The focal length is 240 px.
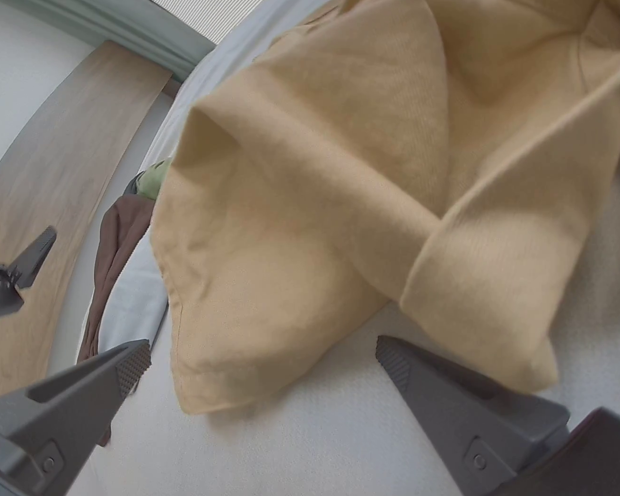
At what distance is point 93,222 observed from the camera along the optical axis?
0.601 metres

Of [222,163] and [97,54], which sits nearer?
[222,163]

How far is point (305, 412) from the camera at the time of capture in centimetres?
10.1

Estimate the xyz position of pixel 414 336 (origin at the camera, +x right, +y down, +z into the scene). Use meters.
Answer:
(0.040, 0.033, 0.089)

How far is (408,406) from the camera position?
3.08 inches

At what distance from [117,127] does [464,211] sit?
107.5 cm

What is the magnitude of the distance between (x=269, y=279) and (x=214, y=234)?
0.146 feet

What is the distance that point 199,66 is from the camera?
2.668 feet

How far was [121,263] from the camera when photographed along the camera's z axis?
0.259m

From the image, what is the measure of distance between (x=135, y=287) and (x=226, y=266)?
0.194 m

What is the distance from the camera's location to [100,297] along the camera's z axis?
0.266 meters

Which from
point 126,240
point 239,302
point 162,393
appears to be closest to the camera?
point 239,302

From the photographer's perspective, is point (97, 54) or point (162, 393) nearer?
point (162, 393)

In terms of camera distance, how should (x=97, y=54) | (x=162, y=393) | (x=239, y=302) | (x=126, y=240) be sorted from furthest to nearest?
(x=97, y=54) > (x=126, y=240) > (x=162, y=393) > (x=239, y=302)

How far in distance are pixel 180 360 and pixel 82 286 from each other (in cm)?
76.4

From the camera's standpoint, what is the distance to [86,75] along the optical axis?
580 millimetres

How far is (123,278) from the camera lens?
0.242m

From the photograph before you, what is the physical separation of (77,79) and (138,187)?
89.2 centimetres

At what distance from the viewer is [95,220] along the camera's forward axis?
606mm

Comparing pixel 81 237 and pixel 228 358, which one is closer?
pixel 228 358

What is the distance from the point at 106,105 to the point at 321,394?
1138mm

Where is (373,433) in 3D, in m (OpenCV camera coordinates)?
(0.026, 0.070, 0.082)

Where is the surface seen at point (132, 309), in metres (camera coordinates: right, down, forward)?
(-0.196, 0.076, 0.229)
